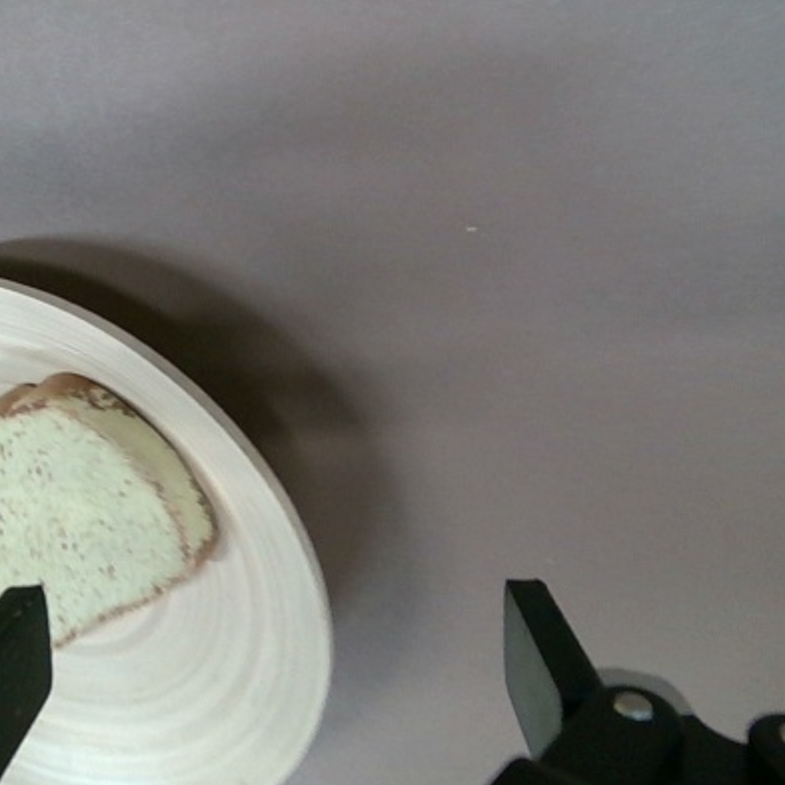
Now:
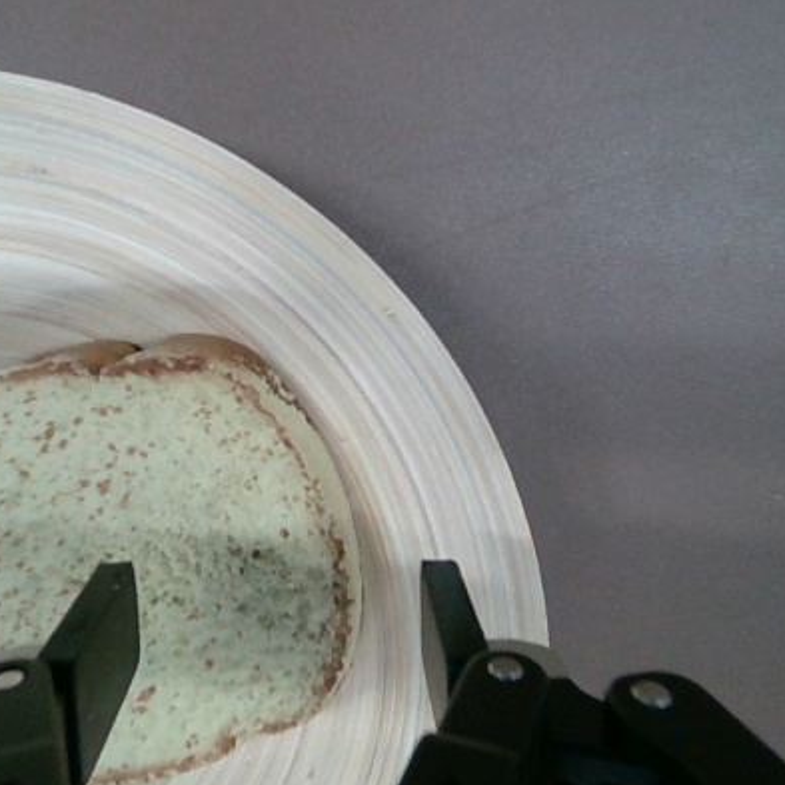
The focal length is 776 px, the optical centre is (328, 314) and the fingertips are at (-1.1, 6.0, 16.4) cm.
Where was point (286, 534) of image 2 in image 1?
[129, 482]
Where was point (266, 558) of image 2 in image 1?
[126, 495]
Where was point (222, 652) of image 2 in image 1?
[133, 545]
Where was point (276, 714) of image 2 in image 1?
[172, 573]
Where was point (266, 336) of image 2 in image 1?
[84, 367]
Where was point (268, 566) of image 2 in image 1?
[129, 499]
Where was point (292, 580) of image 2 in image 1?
[143, 505]
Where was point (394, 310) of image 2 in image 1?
[126, 342]
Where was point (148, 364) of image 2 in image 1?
[23, 408]
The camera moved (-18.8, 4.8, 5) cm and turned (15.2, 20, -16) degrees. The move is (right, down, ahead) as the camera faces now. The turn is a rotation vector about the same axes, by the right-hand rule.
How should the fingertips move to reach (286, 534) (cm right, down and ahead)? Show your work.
Match in image 1: (129, 482)
Lens distortion: small
Without the rotation = (129, 482) rotated by (-15.2, -20, 16) degrees = (-331, 645)
Disparity in x = -331 - 286 = -617 px
Pixels from centre = -331 - 328 = -659 px
Depth = (focal length * move right - pixels from centre * move ahead) / disparity = (776 * (-18.8) - (-659) * 5) / (-617) = (-14588.8 - (-3295)) / (-617) = -11293.8 / (-617) = 18.3 cm
Right of the camera = (x - centre x) * depth / focal length = (286 - 328) * 18.3 / 776 = -1.0 cm
Down from the camera = (y - centre y) * depth / focal length = (534 - 314) * 18.3 / 776 = 5.2 cm
From the fingertips = (right, down, depth) - fingertips = (-1.0, 5.2, 18.3) - (-1.1, 6.0, 16.4) = (0.1, -0.8, 1.9) cm
Between the fingers? no
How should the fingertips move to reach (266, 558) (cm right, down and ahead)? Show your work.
Match in image 1: (126, 495)
Lens distortion: small
Without the rotation = (126, 495) rotated by (-15.2, -20, 16) degrees = (-344, 663)
Disparity in x = -344 - 266 = -610 px
Pixels from centre = -344 - 328 = -672 px
Depth = (focal length * move right - pixels from centre * move ahead) / disparity = (776 * (-18.8) - (-672) * 5) / (-610) = (-14588.8 - (-3360)) / (-610) = -11228.8 / (-610) = 18.4 cm
Right of the camera = (x - centre x) * depth / focal length = (266 - 328) * 18.4 / 776 = -1.5 cm
Down from the camera = (y - centre y) * depth / focal length = (558 - 314) * 18.4 / 776 = 5.8 cm
From the fingertips = (right, down, depth) - fingertips = (-1.5, 5.8, 18.4) - (-1.1, 6.0, 16.4) = (-0.4, -0.2, 2.0) cm
Between the fingers? no
